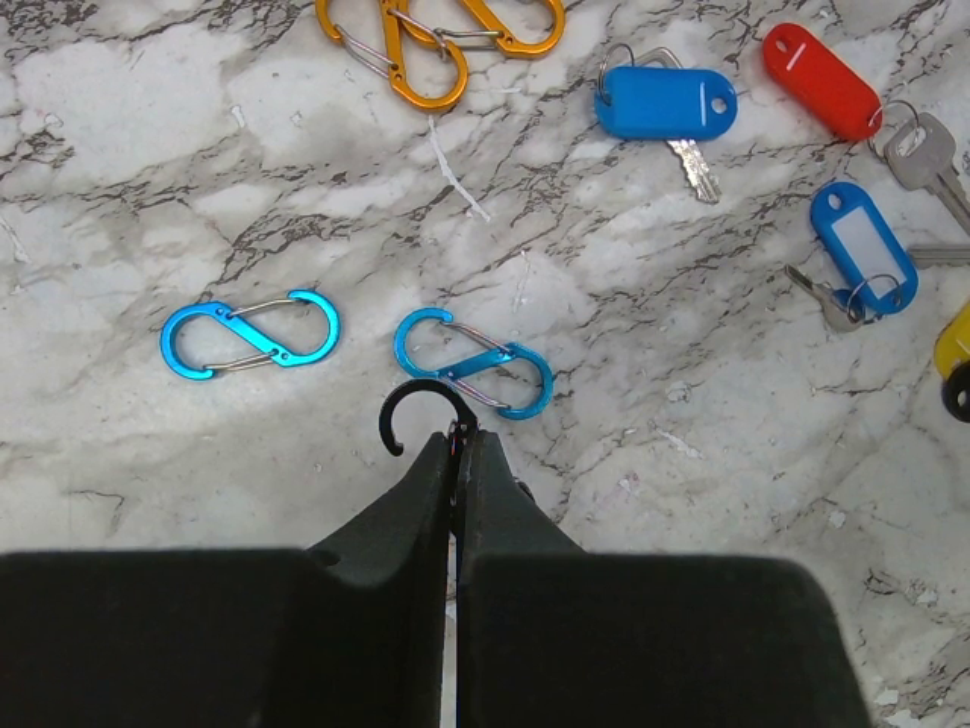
- estimated depth of the blue-tagged key at pixel (876, 269) (mm): 197
- depth to the yellow tag at pixel (948, 349) (mm): 205
- the blue-tagged key at pixel (876, 269) actual length (mm): 47
- the red-tagged key at pixel (810, 72) length estimate (mm): 49
- depth to the red-tagged key at pixel (810, 72) (mm): 192
- distance the red-tagged key at pixel (810, 72) to the blue-tagged key at pixel (876, 269) (mm): 69
